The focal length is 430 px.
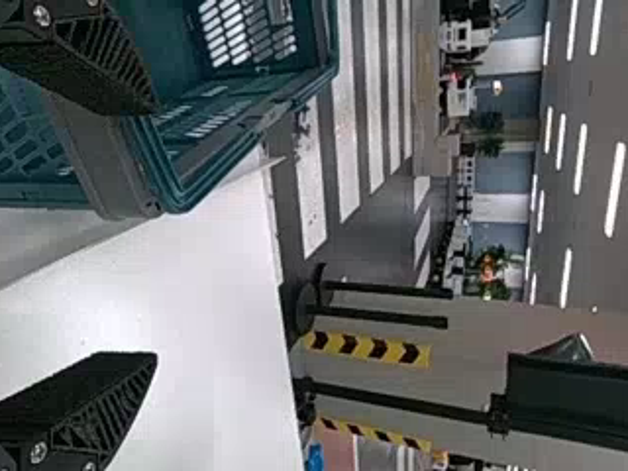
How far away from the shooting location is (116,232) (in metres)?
0.351

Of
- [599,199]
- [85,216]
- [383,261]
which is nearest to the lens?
[85,216]

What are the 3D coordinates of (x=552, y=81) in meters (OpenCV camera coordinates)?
(6.221, -4.029, 10.975)

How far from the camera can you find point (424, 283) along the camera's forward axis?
342.27 inches

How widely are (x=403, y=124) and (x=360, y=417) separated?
13.103ft

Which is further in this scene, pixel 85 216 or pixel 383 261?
pixel 383 261

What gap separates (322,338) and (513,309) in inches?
52.12

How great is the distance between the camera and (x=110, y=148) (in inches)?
7.32

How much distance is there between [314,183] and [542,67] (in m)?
12.975

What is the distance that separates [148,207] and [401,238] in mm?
5820

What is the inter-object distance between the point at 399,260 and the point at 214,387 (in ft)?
17.996

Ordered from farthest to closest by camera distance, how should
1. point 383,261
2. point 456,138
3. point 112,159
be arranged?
point 456,138, point 383,261, point 112,159

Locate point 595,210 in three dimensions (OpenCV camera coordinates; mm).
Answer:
(4294, -375, 6420)

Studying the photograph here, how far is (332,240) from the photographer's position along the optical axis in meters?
3.237

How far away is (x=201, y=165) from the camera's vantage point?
0.243 m

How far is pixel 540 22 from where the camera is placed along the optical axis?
12.484 m

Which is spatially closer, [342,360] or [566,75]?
[342,360]

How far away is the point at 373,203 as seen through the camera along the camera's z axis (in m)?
4.348

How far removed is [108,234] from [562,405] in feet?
5.657

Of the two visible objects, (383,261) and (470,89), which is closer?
(383,261)

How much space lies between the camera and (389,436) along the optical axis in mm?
2715

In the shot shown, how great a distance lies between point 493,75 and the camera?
1324.3 centimetres

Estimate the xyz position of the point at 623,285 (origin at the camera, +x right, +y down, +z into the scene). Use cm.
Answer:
(367.8, 59.7, 500.5)
